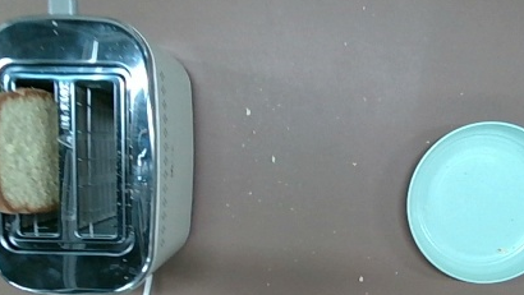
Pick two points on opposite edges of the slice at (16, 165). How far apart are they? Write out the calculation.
Real size ≈ 9.9 cm
Opposite edges: (15, 92), (17, 212)
Size in the image = √((17 − 15)² + (212 − 92)²) = 120 px
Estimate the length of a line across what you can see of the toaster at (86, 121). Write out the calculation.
Real size ≈ 24.2 cm
Opposite edges: (86, 17), (86, 293)
Size in the image = 293 − 17 = 276 px
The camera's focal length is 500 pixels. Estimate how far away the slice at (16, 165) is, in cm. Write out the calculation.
Depth = focal length × real size ÷ size in the image = 500 × 9.9 ÷ 120 = 41.2 cm
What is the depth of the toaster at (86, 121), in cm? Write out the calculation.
Depth = focal length × real size ÷ size in the image = 500 × 24.2 ÷ 276 = 43.8 cm
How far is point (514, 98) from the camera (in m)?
0.611
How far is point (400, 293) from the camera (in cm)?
63.6
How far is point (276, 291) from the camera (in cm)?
63.5
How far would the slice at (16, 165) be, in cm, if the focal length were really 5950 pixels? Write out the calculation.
Depth = focal length × real size ÷ size in the image = 5950 × 9.9 ÷ 120 = 490.9 cm
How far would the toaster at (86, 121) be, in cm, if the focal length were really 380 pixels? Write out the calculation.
Depth = focal length × real size ÷ size in the image = 380 × 24.2 ÷ 276 = 33.3 cm
